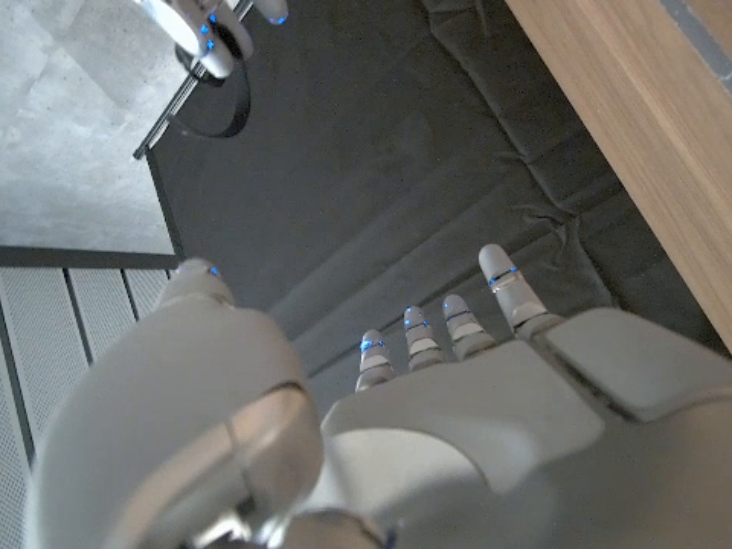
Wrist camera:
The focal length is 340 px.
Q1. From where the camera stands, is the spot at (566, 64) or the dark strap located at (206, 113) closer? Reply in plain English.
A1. The closer one is the spot at (566, 64).

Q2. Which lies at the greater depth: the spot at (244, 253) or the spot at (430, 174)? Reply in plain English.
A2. the spot at (244, 253)

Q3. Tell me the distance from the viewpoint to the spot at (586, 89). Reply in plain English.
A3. Around 40 centimetres.

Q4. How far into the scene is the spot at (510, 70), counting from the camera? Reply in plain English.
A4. Looks like 53 centimetres.

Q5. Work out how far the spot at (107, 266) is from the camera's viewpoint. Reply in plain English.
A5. I'd say 138 centimetres.

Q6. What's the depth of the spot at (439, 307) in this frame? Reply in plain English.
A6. It's roughly 56 centimetres from the lens.

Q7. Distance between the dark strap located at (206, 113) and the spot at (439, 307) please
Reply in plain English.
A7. I get 71 centimetres.

